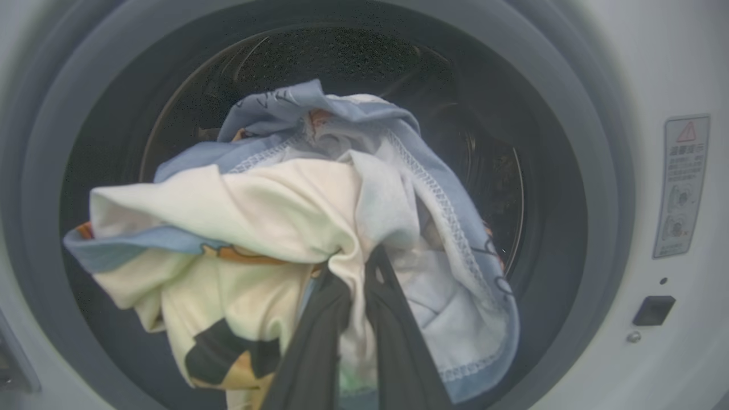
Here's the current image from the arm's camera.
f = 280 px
<question>How far from the camera would you say the point at 666,250 is? I need it in cm. Leave out the unit.</question>
<answer>15.2</answer>
<question>Please compute the straight-line distance between the point at 663,253 and the point at 666,250. I need it in cm. Leave out the unit.</question>
<answer>0.2</answer>
<question>does the camera sit more than 35 cm from the point at 634,305
(yes/no)</question>
<answer>No</answer>
<question>The point at 589,320: more than 7 cm from the lens or not? (yes/no)</question>
<answer>Yes</answer>
<question>does the camera sit more than 20 cm from the point at 539,21
(yes/no)</question>
<answer>No</answer>
<question>The point at 455,229 from the point at 105,391, distance? I need it in cm. Leave out the unit.</question>
<answer>20.7</answer>
<question>Determine whether the point at 663,253 or the point at 455,229 is closer to the camera.</question>
<answer>point at 455,229</answer>
